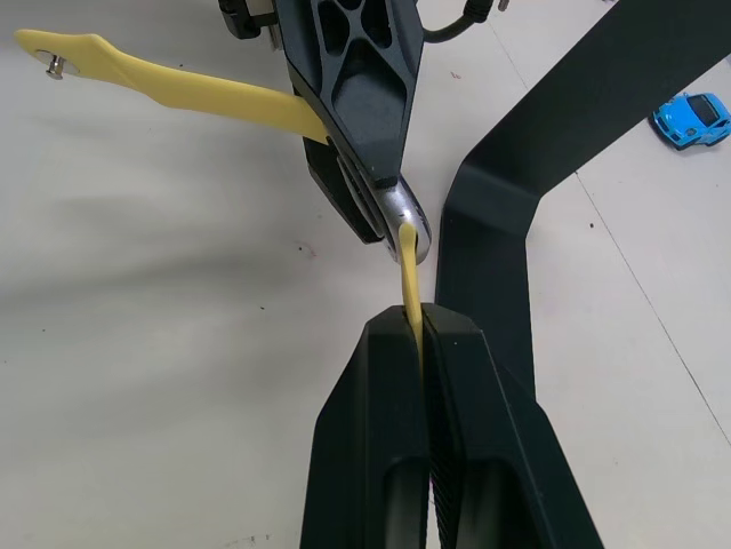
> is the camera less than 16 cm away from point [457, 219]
No
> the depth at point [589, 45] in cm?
16.6 cm
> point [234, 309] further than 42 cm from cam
No
